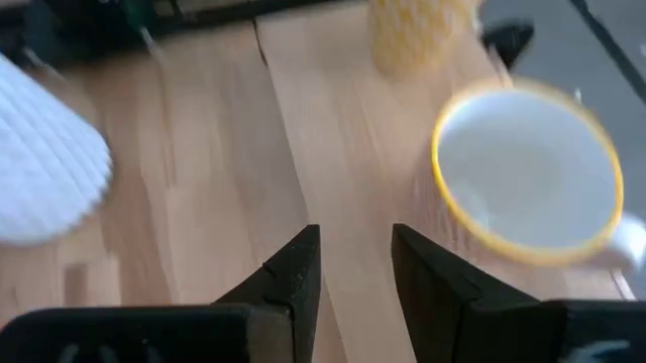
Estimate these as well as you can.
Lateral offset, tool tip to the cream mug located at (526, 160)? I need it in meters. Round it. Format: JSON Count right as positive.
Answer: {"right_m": 0.09}
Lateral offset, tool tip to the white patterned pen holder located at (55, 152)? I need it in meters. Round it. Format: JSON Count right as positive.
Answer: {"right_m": -0.21}
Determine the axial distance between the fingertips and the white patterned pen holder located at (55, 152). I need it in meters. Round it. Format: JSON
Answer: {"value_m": 0.13}
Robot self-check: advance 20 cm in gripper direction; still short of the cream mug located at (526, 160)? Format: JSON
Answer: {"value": false}
